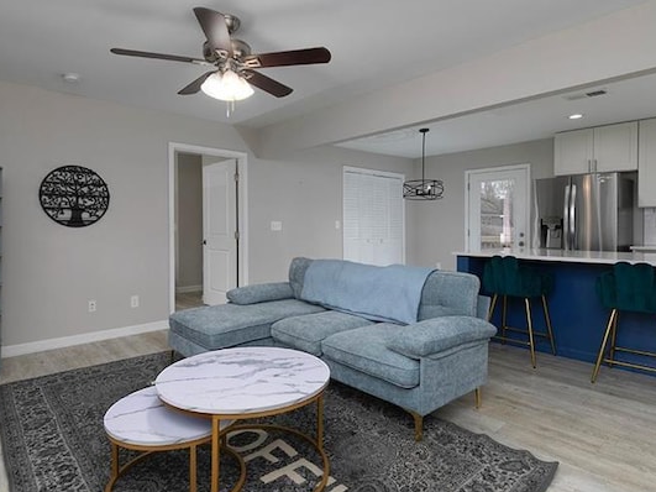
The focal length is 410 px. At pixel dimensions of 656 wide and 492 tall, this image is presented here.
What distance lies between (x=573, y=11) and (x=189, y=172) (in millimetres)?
5871

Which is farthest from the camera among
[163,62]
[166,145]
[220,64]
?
[166,145]

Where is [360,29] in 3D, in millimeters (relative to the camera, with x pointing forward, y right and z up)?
(2549, 200, 1379)

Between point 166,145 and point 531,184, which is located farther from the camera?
point 531,184

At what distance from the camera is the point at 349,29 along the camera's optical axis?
2.54 metres

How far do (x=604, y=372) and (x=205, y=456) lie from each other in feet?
9.99

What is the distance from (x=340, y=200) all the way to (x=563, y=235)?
2.96 metres

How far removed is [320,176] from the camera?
597 cm

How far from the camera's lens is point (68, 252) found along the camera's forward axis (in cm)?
377

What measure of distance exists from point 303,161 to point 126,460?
439cm

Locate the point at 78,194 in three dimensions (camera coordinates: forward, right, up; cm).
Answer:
(380, -242, 50)

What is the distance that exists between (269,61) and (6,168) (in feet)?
9.21

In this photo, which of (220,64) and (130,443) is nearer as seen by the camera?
(130,443)

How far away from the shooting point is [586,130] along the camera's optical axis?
5068 mm

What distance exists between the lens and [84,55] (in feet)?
9.18

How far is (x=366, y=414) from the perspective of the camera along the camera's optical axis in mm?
2531

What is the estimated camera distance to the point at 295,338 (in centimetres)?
285

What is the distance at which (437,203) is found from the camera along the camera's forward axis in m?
7.21

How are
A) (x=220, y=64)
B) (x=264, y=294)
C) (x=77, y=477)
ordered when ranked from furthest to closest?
(x=264, y=294) → (x=220, y=64) → (x=77, y=477)

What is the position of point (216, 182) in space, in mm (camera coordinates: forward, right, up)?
(5392, -1506, 862)

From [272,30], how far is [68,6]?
3.81 feet

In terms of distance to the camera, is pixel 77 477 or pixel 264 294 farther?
pixel 264 294

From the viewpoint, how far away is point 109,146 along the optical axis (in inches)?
156
